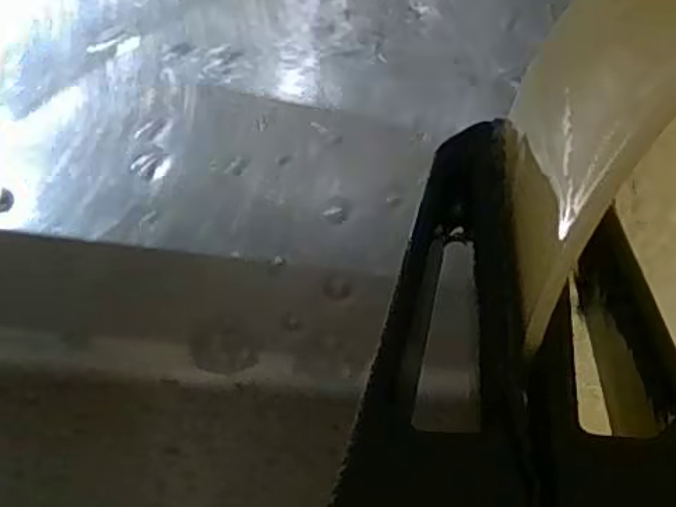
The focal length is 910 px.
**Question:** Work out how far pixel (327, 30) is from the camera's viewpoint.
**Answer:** Approx. 13.1 inches.

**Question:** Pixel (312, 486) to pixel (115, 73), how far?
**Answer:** Approx. 6.4 inches.

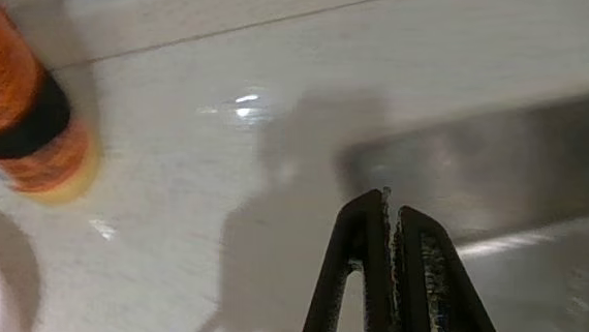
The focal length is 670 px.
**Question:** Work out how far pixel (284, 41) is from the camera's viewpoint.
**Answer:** Approx. 17.5 inches.

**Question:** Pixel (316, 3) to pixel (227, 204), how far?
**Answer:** Approx. 5.8 inches.

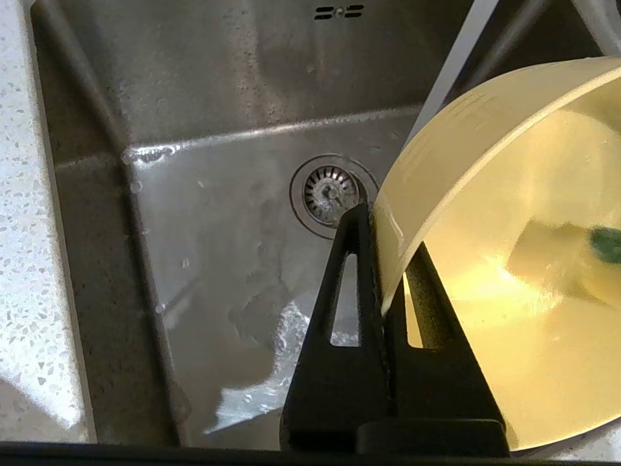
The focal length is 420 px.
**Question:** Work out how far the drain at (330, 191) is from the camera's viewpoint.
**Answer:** Approx. 21.2 inches.

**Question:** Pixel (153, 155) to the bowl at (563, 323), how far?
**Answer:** Approx. 18.4 inches.

